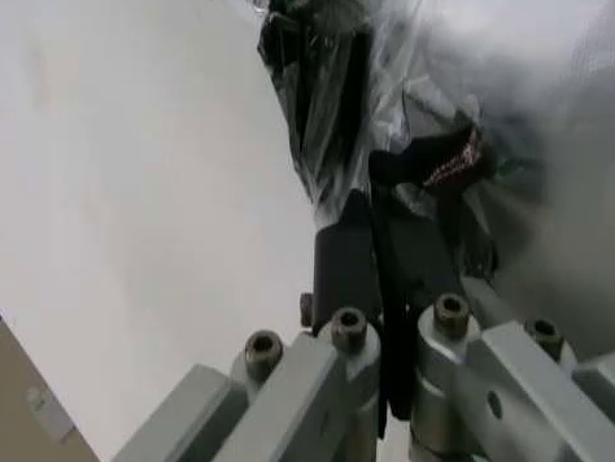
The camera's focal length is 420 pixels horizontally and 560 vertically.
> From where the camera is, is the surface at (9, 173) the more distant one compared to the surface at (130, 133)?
yes
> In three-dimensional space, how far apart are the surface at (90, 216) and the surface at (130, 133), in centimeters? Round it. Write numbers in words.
thirteen centimetres
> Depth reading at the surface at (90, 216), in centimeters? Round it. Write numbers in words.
forty-one centimetres
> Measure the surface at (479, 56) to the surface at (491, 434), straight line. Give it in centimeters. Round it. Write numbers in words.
eight centimetres
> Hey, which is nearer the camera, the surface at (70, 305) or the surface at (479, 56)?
the surface at (479, 56)
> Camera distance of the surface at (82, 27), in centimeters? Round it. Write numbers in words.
thirty-one centimetres
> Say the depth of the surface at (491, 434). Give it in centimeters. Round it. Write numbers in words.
eight centimetres
